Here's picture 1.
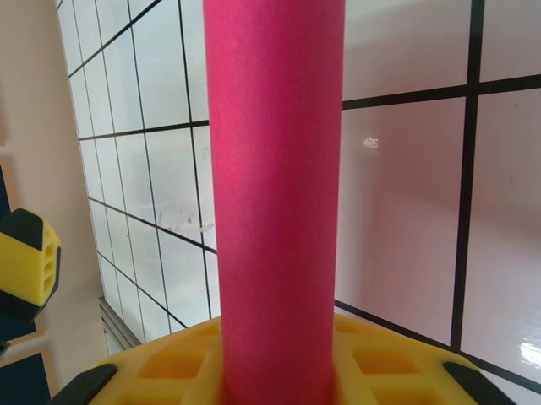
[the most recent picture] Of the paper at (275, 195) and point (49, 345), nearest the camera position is the paper at (275, 195).
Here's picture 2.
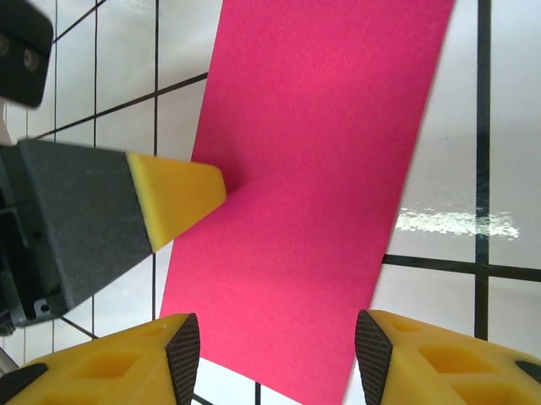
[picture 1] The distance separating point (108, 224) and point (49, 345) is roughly 305mm.
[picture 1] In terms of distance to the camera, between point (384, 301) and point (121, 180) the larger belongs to point (121, 180).
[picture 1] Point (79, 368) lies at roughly 658mm from the camera.
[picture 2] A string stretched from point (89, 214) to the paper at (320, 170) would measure 95mm.
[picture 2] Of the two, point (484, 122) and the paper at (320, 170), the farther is the paper at (320, 170).
